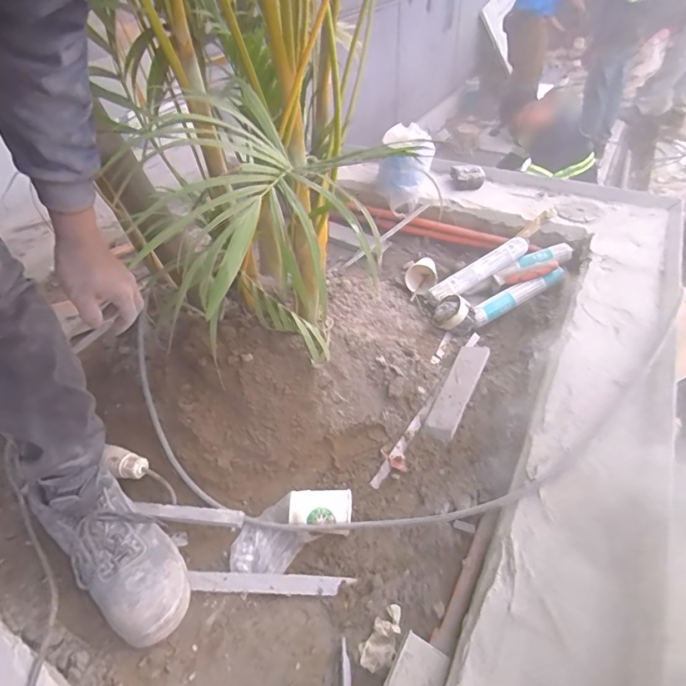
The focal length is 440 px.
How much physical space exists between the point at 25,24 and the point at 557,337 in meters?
0.858

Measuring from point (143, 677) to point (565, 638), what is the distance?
0.502 m

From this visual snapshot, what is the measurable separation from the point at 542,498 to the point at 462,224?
2.801 ft

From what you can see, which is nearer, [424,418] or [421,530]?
[421,530]

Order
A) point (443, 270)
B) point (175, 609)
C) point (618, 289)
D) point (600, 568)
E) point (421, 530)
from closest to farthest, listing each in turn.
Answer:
1. point (600, 568)
2. point (175, 609)
3. point (421, 530)
4. point (618, 289)
5. point (443, 270)

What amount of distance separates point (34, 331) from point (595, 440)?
2.407ft

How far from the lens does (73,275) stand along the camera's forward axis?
495mm

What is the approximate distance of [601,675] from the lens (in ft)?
1.449

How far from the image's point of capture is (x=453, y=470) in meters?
0.752

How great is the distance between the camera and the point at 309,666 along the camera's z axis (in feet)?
1.820

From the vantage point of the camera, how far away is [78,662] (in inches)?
20.96

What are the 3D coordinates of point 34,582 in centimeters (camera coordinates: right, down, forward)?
(-43.6, 33.9, 61.6)

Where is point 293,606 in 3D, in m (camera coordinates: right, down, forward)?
(-0.071, 0.373, 0.617)

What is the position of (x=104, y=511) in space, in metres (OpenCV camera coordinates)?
(-0.329, 0.232, 0.601)

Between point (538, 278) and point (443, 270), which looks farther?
point (443, 270)

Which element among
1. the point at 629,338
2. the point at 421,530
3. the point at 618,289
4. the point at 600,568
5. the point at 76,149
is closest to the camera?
the point at 76,149

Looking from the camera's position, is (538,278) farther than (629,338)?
Yes

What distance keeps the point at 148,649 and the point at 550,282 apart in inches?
41.18

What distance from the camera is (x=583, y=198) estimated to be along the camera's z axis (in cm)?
118.8

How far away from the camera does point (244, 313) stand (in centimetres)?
79.1

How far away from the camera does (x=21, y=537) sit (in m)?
0.671

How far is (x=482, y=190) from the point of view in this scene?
1.294 metres

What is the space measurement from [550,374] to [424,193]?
2.175 feet
